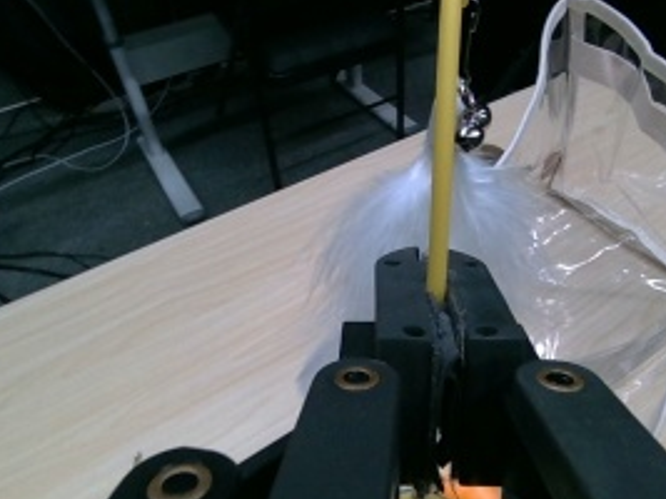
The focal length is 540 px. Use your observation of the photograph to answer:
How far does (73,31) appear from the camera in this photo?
184.6 cm

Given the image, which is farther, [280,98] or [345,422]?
[280,98]

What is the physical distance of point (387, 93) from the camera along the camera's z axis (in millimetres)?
2050

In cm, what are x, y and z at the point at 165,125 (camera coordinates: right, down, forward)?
(-60.9, -45.3, 206.7)

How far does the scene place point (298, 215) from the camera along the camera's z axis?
0.569 m

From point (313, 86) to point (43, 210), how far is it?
1.054 m

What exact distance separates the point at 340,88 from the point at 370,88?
0.398 feet

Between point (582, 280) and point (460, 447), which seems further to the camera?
point (582, 280)

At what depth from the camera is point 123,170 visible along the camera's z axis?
1.881 metres

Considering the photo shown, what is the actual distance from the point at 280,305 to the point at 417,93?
1742 mm

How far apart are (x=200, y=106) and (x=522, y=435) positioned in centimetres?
223.3

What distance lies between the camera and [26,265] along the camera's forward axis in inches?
62.15

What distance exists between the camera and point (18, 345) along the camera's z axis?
48.0cm

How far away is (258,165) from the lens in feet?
5.988

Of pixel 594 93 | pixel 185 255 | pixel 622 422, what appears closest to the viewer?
pixel 622 422

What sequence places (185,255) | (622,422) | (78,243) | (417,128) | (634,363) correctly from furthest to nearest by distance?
(417,128)
(78,243)
(185,255)
(634,363)
(622,422)

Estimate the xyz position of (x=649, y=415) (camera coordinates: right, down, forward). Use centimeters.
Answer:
(22.6, 11.8, 36.3)

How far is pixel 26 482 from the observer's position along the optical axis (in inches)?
15.20

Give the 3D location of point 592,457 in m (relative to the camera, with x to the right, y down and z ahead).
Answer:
(0.028, 0.022, 0.055)

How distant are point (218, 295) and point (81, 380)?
0.127m

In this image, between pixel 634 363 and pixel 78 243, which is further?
pixel 78 243

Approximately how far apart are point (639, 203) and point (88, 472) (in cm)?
53.4

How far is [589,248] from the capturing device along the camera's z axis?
0.487 metres
